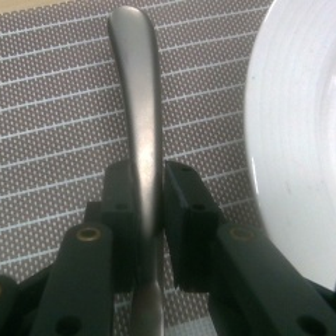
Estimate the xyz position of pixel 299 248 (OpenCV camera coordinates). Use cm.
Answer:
(3.8, 2.4, 9.7)

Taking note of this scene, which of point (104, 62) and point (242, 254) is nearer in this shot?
point (242, 254)

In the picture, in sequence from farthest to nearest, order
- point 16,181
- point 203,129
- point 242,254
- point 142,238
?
point 203,129, point 16,181, point 142,238, point 242,254

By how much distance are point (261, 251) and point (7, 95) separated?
0.115 meters

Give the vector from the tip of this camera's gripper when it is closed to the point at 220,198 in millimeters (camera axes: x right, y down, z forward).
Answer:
(30, 5, 15)

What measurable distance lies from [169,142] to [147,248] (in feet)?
0.172

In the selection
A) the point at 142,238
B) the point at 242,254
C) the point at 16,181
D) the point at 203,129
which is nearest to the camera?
the point at 242,254

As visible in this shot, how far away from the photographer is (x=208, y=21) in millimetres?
149

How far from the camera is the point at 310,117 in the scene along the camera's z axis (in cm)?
11.4

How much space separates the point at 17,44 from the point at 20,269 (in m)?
0.098

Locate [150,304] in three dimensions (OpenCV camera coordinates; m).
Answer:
(-0.005, 0.041, 0.091)

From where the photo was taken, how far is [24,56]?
12.8 centimetres

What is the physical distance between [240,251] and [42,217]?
7.9 cm

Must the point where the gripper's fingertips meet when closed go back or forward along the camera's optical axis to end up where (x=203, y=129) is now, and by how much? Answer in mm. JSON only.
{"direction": "forward", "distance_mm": 22}

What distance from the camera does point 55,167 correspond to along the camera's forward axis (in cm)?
11.9

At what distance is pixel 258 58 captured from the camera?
0.357 ft

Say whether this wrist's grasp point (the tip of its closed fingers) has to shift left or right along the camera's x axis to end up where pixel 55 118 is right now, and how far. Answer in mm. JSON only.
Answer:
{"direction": "left", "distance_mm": 39}

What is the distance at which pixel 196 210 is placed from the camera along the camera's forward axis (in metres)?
0.077

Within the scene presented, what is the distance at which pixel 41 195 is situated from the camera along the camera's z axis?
11.5cm

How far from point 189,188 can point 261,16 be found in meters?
0.111

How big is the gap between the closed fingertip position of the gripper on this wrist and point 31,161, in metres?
0.048

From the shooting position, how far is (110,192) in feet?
0.269

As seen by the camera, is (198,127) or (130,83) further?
(198,127)

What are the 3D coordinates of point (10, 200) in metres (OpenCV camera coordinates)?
(-0.063, 0.013, 0.113)

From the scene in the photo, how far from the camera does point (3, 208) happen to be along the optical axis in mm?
112

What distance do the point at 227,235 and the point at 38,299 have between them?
4.5 centimetres

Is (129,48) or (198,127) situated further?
(198,127)
